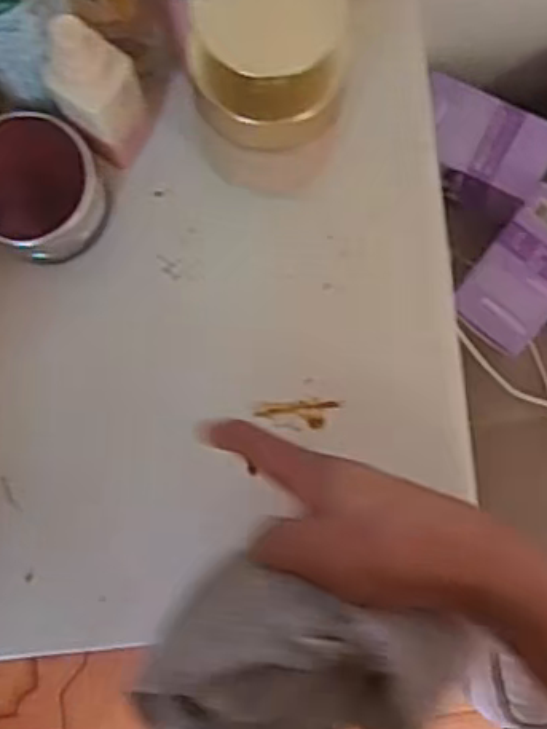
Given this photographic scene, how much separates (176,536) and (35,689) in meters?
0.931

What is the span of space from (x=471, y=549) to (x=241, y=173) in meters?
0.296

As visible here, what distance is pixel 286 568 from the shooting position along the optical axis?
0.412m

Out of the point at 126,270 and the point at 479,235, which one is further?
the point at 479,235

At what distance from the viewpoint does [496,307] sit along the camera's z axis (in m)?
0.723

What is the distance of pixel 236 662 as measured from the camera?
0.392m

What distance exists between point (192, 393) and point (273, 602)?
0.598 ft

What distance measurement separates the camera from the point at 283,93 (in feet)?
1.515

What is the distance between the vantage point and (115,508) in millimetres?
546

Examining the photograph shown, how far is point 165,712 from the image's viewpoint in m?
0.442

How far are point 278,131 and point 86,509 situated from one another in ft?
0.815

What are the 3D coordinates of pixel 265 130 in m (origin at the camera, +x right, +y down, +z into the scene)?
(-0.004, -0.120, 0.466)

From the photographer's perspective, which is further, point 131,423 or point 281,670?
point 131,423

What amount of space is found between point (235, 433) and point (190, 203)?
0.178m

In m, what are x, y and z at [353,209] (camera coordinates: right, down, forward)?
(0.049, -0.095, 0.556)

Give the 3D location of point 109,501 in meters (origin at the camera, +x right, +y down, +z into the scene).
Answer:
(-0.098, 0.082, 0.547)

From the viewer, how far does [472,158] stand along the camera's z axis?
75.6 centimetres

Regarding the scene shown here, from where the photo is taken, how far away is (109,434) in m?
0.550

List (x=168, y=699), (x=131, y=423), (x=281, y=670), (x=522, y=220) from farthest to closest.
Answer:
(x=522, y=220) > (x=131, y=423) > (x=168, y=699) > (x=281, y=670)

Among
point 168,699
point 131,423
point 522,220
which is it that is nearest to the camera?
point 168,699

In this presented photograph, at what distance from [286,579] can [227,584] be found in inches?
1.18

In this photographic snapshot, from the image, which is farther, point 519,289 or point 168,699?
point 519,289

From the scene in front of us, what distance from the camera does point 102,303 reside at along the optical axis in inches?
22.15
